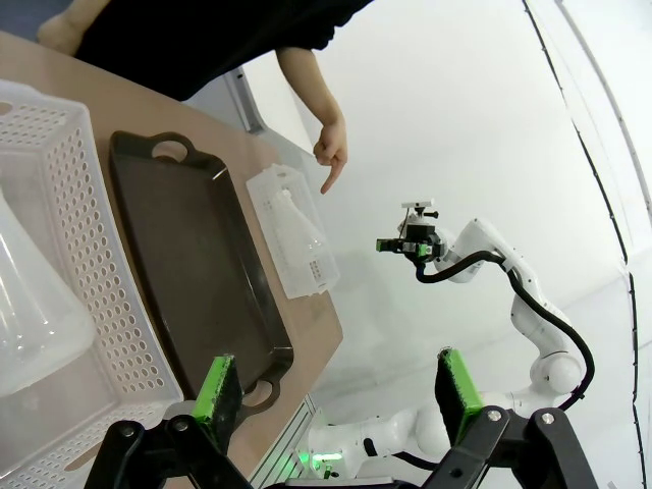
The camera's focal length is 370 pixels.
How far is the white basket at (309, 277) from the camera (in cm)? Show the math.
Actual size ≈ 27.2 cm
Edges: (270, 167), (315, 292)
Size in the image = √((315 − 270)² + (292 − 167)²) = 133 px
Distance from the camera = focal length × actual size / size in the image = 370 × 27.2 / 133 = 75.7 cm
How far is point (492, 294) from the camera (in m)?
1.56
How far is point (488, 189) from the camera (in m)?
1.48
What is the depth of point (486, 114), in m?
1.43
